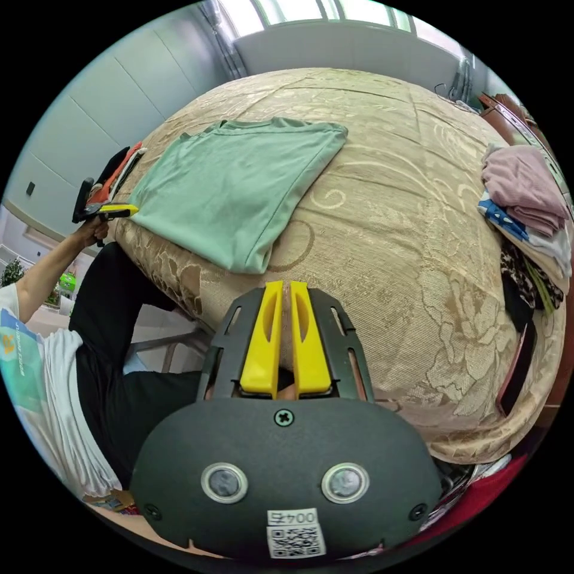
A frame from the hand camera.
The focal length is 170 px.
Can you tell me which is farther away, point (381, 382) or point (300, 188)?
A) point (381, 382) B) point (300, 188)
B
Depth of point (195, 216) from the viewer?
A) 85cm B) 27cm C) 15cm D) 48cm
B
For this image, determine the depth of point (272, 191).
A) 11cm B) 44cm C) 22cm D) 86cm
C
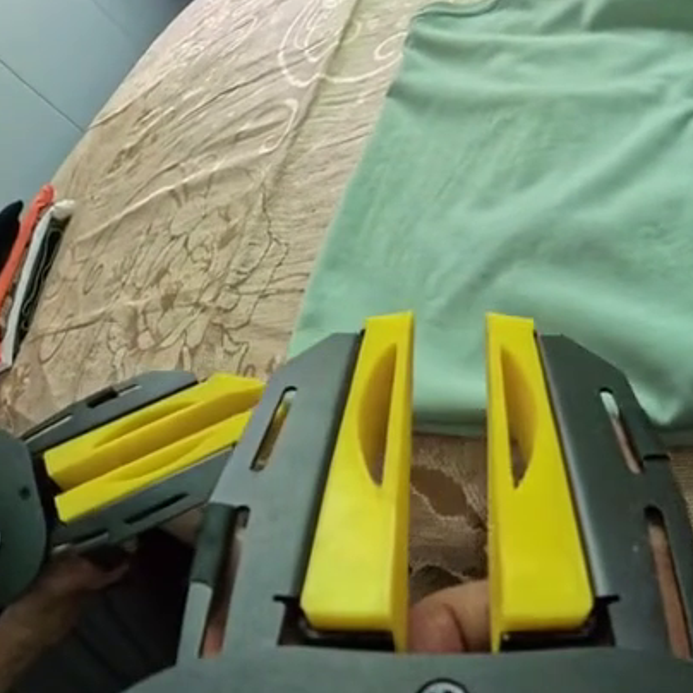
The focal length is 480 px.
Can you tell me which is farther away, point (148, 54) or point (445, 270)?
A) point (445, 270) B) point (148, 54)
B
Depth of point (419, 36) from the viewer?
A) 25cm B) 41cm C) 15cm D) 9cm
B
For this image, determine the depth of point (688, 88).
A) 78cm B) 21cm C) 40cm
B
